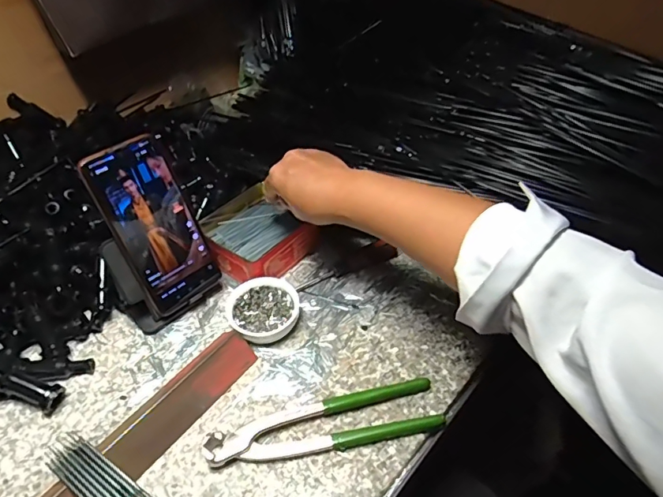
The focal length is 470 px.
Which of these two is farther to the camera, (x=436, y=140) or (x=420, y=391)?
(x=436, y=140)

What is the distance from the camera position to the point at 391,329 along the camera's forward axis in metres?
0.49

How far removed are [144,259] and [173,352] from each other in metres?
0.10

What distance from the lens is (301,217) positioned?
473 mm

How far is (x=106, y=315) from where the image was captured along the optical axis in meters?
0.49

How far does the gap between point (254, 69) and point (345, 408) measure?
550 mm

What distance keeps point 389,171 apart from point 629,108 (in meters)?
0.25

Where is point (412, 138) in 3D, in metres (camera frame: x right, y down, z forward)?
(0.096, -0.130, 0.561)

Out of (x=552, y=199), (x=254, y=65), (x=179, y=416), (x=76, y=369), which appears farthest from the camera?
(x=254, y=65)

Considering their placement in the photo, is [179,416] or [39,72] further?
[39,72]

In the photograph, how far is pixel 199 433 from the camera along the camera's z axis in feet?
1.35

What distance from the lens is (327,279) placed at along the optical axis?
1.769 feet

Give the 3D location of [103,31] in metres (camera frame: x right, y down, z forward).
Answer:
(-0.263, -0.250, 0.546)

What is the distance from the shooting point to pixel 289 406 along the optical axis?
1.400 feet

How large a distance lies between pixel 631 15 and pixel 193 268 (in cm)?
64.0

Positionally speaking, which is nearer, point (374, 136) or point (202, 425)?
point (202, 425)

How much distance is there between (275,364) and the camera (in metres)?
0.46

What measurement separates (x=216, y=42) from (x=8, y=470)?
1.893 ft

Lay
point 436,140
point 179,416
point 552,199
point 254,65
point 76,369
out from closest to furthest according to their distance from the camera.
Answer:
point 179,416 < point 76,369 < point 552,199 < point 436,140 < point 254,65

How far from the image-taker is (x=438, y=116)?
0.56 meters

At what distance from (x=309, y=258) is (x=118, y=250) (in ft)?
0.69

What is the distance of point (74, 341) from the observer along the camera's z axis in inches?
18.97

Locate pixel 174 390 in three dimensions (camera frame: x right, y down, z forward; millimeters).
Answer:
(-135, 122, 408)
